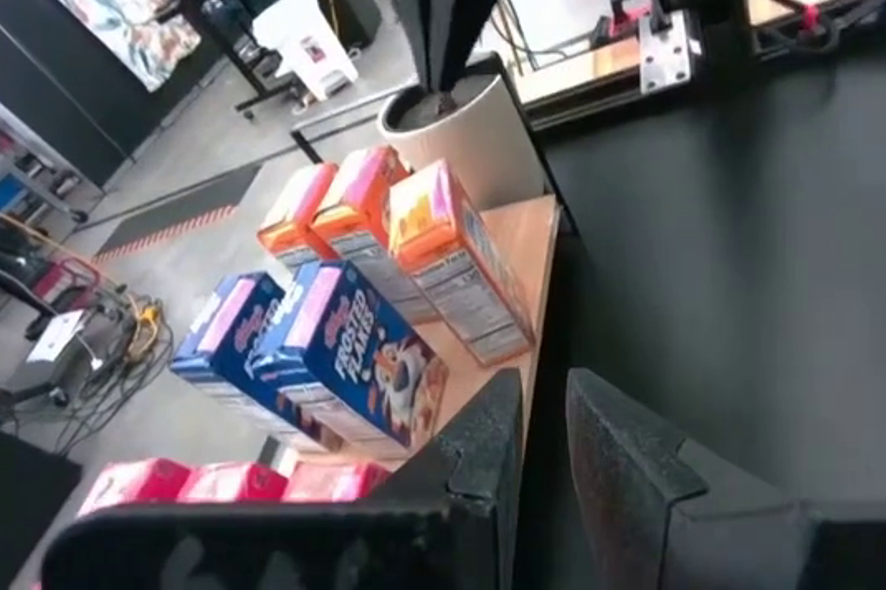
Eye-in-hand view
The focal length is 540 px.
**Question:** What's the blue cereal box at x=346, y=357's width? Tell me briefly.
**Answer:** Roughly 3.2 inches.

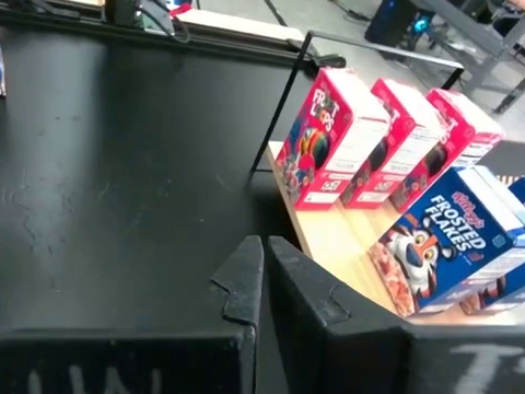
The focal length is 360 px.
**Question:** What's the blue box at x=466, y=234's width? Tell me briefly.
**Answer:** Roughly 3.3 inches.

